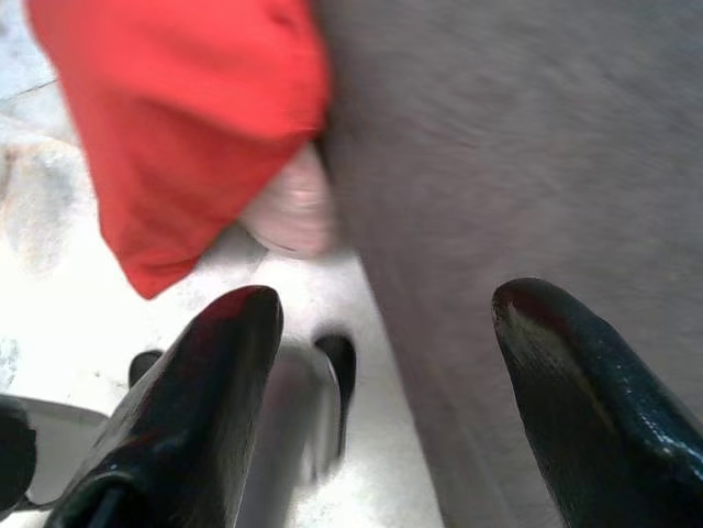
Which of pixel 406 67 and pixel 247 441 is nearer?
pixel 247 441

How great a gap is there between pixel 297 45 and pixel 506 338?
0.192m

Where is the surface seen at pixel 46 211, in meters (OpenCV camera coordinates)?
(-0.483, -0.079, 0.696)

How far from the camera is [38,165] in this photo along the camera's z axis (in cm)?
70.4

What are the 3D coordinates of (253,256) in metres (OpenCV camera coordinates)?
(-0.148, -0.007, 0.663)

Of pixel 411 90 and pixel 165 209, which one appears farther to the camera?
pixel 165 209

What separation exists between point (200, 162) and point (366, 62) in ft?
0.380

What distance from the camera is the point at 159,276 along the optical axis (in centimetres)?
61.4

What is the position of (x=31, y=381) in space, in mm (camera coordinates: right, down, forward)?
(-493, 183, 677)

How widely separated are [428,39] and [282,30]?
0.077 meters

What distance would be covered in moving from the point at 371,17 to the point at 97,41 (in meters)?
0.165

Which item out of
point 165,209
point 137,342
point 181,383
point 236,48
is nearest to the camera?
point 181,383

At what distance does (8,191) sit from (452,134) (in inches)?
30.27

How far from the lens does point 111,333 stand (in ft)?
2.207

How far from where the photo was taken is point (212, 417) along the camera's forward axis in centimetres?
6.1

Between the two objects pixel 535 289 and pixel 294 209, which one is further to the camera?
pixel 294 209

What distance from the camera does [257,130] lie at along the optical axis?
0.224m

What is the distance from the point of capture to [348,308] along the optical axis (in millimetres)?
648

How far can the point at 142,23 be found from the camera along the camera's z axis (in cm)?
23.5

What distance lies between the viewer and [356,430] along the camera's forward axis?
63.5cm

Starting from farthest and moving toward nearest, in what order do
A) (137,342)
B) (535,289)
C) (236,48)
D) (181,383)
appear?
1. (137,342)
2. (236,48)
3. (535,289)
4. (181,383)

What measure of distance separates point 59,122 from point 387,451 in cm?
72.2

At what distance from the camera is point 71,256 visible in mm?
687
